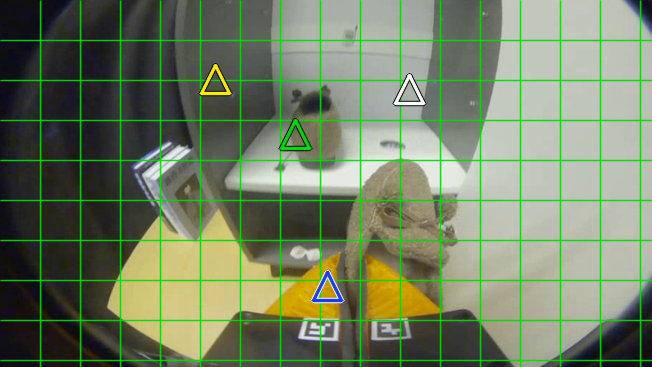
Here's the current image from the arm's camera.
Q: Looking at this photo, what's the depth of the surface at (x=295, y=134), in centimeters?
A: I'd estimate 28.6 cm.
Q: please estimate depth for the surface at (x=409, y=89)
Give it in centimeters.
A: 42.6 cm, roughly.
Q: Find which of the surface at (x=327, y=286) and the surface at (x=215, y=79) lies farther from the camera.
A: The surface at (x=215, y=79) is deeper.
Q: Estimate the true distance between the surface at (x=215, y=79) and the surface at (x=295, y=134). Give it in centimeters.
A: It comes to 13.5 cm.
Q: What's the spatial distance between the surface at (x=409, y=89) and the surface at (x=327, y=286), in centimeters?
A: Around 46.1 cm, point to point.
